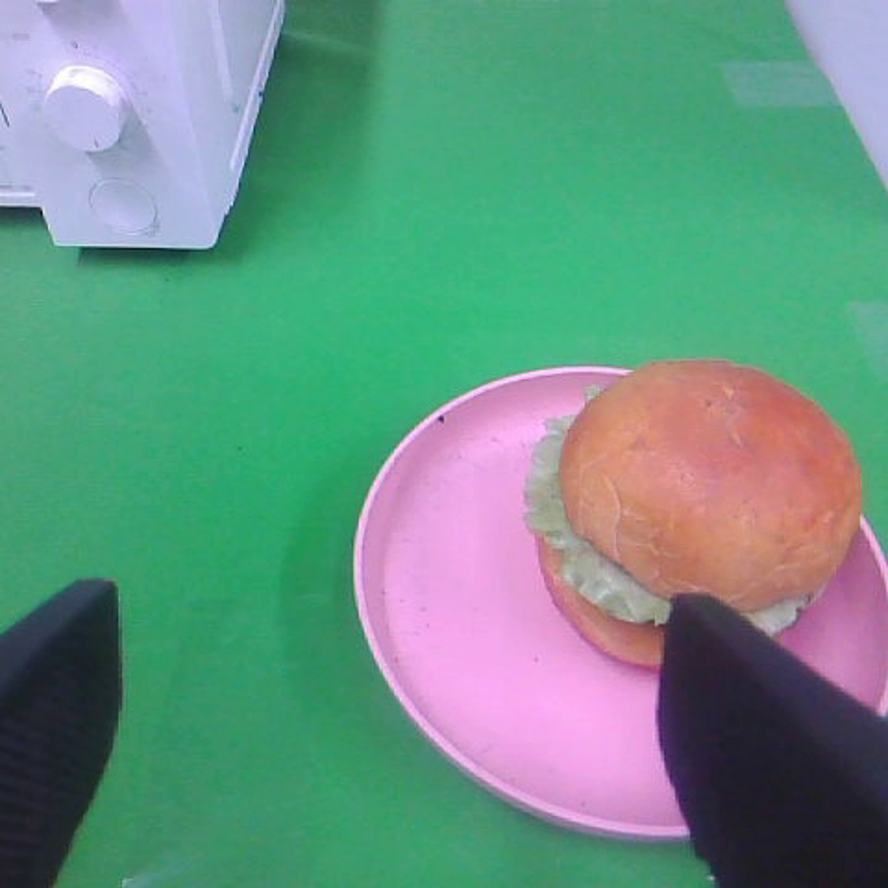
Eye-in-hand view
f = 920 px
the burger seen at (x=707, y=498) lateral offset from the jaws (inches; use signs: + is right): 3.9
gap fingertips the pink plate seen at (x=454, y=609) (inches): 10.3
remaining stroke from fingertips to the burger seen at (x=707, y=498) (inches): 6.9
